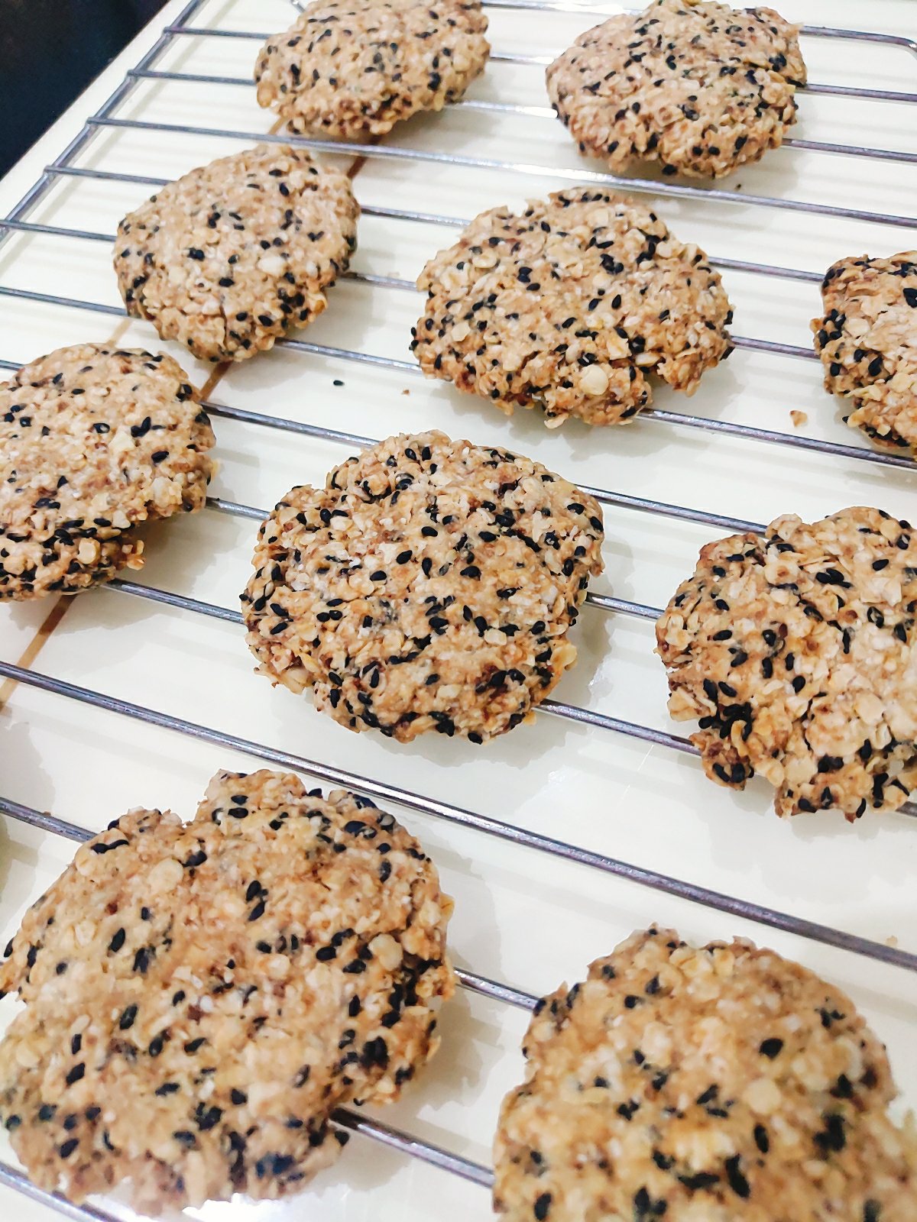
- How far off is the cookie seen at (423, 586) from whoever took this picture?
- about 8.8 in
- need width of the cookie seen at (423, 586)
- about 2.5 in
